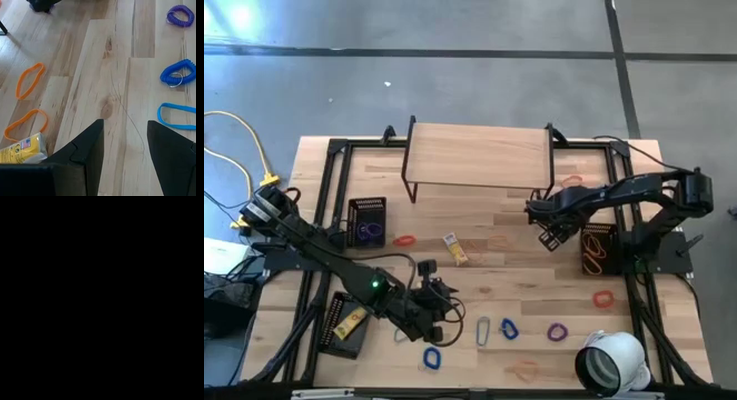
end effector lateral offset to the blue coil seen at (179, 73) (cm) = right by 9.7
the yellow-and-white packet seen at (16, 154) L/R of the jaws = left
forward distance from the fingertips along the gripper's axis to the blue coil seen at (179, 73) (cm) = 16.8
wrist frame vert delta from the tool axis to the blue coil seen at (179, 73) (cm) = up by 0.1
